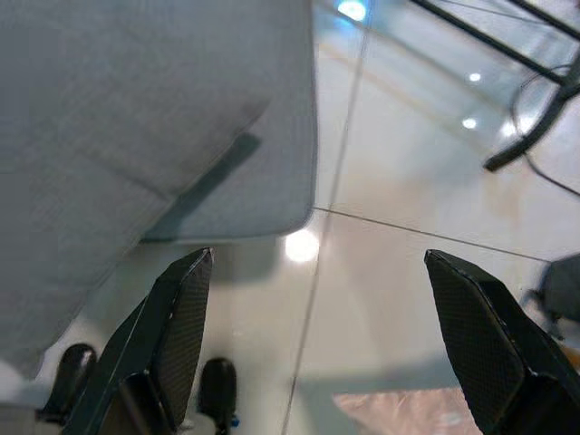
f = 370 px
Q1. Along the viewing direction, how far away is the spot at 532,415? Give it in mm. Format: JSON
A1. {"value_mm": 71}

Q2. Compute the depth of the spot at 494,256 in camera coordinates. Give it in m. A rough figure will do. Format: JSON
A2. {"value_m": 0.76}

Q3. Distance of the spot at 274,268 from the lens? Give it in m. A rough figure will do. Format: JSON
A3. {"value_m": 0.72}

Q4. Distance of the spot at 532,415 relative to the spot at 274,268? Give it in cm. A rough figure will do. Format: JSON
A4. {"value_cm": 65}

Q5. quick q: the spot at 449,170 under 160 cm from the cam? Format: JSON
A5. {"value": true}

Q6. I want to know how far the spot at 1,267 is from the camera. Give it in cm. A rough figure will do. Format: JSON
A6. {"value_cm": 25}

